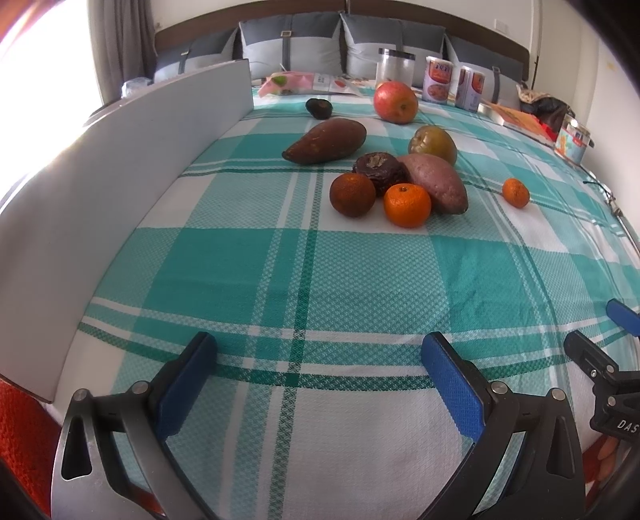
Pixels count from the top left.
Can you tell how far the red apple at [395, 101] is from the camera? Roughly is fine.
About 27 cm.
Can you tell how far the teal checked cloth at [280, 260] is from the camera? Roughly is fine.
About 14 cm.
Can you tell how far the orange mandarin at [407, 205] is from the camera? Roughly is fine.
About 15 cm.
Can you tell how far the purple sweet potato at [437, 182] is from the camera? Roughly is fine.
About 15 cm.
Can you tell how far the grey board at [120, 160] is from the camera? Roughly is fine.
About 13 cm.
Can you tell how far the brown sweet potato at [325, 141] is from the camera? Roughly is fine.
About 20 cm.
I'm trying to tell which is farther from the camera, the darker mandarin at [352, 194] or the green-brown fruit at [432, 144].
The green-brown fruit.
